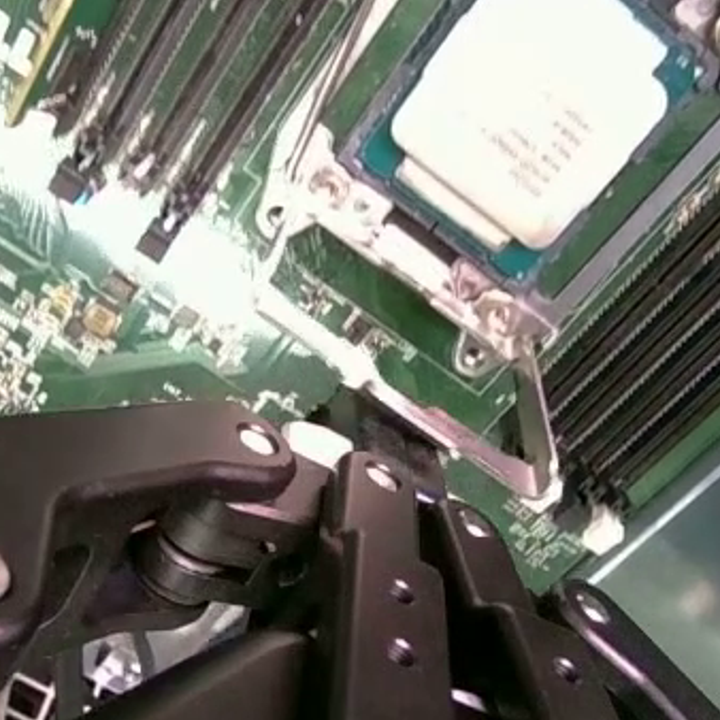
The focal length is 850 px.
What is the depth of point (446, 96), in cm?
16.5
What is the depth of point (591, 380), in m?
0.201
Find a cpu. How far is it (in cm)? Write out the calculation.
Location: (535, 107)
Edge pixels: (452, 33), (623, 164)
Apparent span = √((623 − 452)² + (164 − 33)²) = 215 px
True span ≈ 4.3 cm
Distance = focal length × true span / apparent span = 850 × 4.3 / 215 = 17.0 cm
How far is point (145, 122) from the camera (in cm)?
17.4
